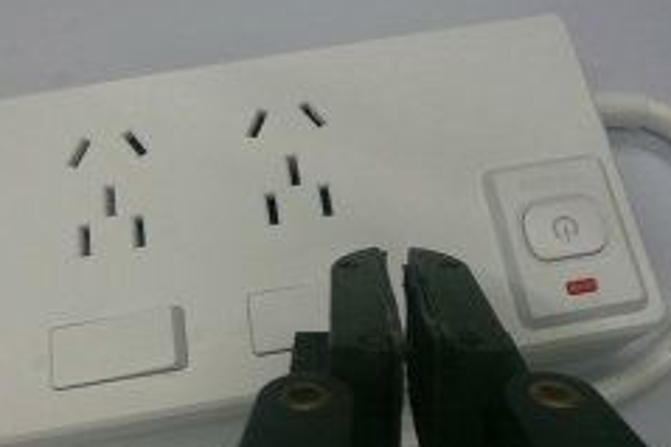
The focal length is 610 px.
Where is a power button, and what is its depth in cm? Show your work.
Pixel: (562, 223)
Edge pixels: (527, 235), (602, 221)
Size in pixels = sqrt((602 - 527)^2 + (235 - 221)^2) = 76 px
Physical size: about 1.7 cm
Depth = focal length * physical size / size in pixels = 610 * 1.7 / 76 = 13.6 cm
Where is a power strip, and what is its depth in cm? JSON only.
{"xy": [43, 257], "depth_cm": 14.0}
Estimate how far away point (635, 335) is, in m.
0.138
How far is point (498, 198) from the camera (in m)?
0.140
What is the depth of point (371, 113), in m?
0.150
